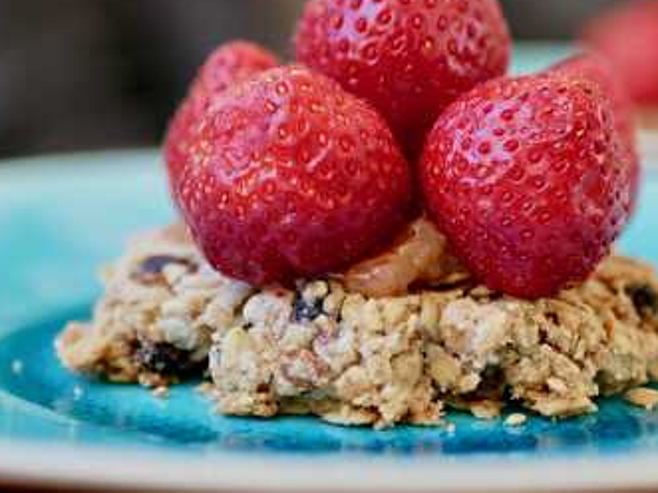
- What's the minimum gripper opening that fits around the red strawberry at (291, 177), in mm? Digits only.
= 32
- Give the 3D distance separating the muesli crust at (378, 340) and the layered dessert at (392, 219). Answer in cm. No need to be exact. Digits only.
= 2
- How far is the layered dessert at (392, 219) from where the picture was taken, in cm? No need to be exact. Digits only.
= 32
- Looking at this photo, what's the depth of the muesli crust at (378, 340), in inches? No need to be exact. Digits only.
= 12
